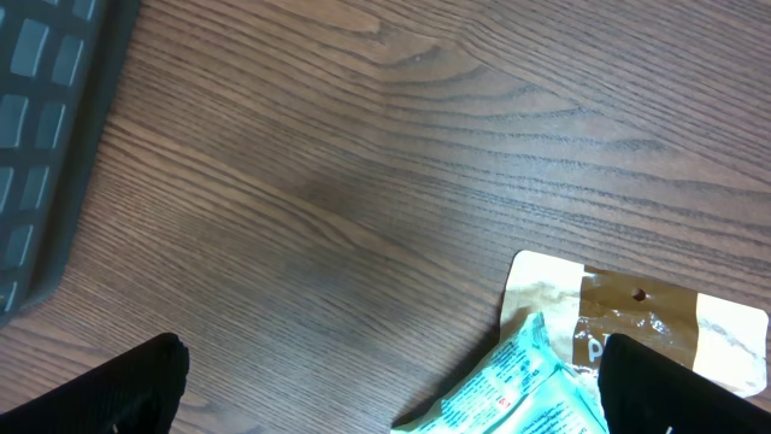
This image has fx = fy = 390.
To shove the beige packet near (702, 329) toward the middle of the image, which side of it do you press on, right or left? right
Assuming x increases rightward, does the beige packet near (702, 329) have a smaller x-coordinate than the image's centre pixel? no
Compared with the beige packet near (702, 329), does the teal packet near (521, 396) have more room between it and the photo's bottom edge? no
